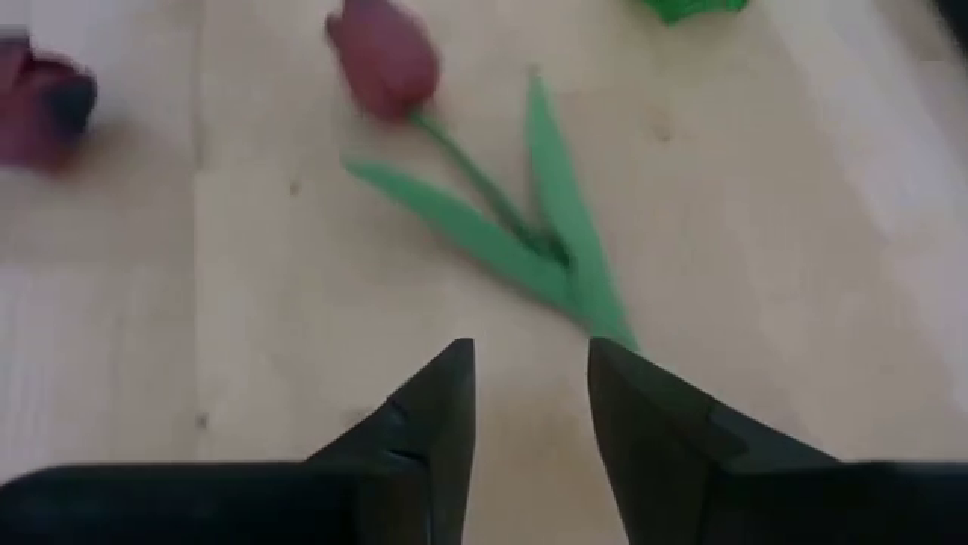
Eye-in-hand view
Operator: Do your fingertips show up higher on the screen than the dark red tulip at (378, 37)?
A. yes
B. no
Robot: B.
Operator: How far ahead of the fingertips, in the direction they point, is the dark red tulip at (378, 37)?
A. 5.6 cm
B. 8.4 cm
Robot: B.
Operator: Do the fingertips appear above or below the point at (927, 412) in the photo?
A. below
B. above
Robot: B.
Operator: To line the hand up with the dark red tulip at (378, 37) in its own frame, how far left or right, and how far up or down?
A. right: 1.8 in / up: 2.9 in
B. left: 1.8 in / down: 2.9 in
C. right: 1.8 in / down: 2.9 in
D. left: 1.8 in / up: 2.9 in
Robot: D.
